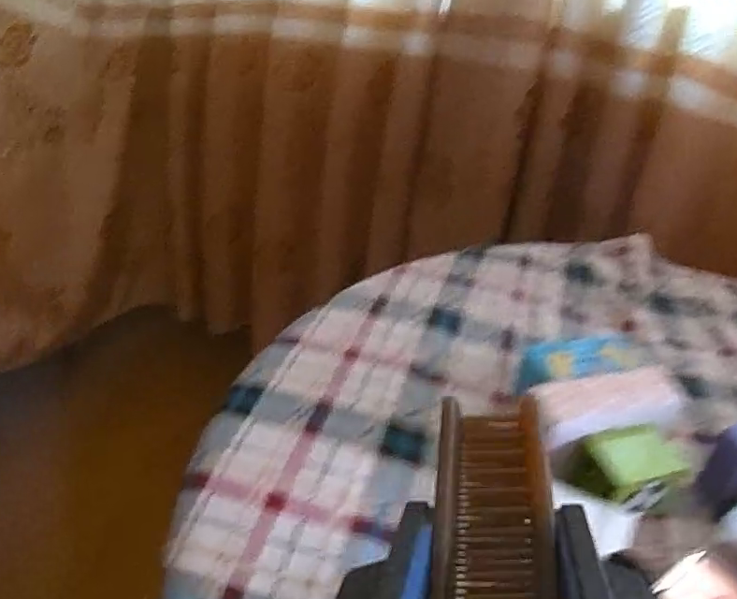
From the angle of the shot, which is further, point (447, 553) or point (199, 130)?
point (199, 130)

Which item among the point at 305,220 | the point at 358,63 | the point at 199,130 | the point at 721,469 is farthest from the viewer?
the point at 199,130

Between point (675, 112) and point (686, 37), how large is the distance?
9.4cm

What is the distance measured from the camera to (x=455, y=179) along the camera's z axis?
30.20 inches

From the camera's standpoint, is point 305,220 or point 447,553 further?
point 305,220

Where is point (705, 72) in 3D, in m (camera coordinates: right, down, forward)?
(0.364, -0.276, 0.537)

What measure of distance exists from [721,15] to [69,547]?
1.23 m

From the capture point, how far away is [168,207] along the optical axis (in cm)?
120.1

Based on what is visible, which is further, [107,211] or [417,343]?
[107,211]

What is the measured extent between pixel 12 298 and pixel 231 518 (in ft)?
3.10

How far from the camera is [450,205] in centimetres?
78.7

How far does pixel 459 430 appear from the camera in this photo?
136mm

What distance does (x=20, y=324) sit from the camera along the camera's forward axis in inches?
37.35

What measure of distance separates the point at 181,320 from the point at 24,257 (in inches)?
19.27

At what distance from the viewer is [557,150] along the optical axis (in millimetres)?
703

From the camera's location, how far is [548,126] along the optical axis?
692mm

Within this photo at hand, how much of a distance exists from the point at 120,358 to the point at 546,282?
1.13 meters

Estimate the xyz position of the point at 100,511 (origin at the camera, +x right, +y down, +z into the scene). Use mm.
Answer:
(-508, 357, 917)

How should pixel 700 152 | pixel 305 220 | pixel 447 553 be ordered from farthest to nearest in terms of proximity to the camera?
1. pixel 305 220
2. pixel 700 152
3. pixel 447 553

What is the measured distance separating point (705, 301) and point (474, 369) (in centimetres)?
23.5

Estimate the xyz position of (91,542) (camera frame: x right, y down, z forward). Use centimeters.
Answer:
(-51.0, 39.4, 86.2)

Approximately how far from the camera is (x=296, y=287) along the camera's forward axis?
1075mm

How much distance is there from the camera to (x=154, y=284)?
129.1cm
